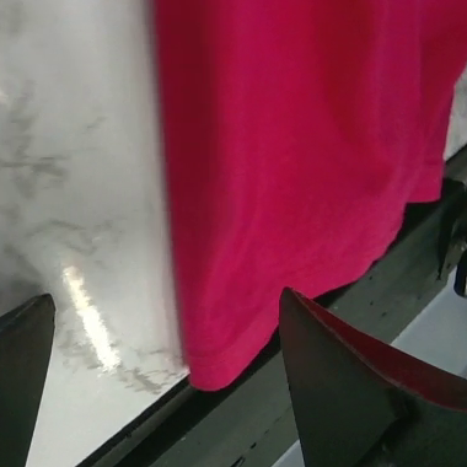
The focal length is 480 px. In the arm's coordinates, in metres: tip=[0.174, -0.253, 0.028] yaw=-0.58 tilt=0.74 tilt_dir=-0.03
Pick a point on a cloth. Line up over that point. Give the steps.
Cloth: at (312, 62)
Spot straight below the gripper: (119, 269)
Error right in the picture: about 0.079 m
Error up in the picture: about 0.061 m
Picture right, in the arm's axes = (cos(yaw), sin(yaw)) = (cos(-0.58), sin(-0.58)) = (0.836, -0.548)
Picture up, in the arm's axes = (-sin(yaw), cos(yaw)) = (0.548, 0.836)
Move = error right * picture right + error up * picture up = 0.079 * (0.836, -0.548) + 0.061 * (0.548, 0.836) = (0.099, 0.008) m
New position = tip + move = (0.174, -0.253) + (0.099, 0.008) = (0.273, -0.245) m
Length of the move = sqrt(0.099^2 + 0.008^2) = 0.099 m
Lined up before moving (within 0.02 m)? 0.099 >= 0.02, so no
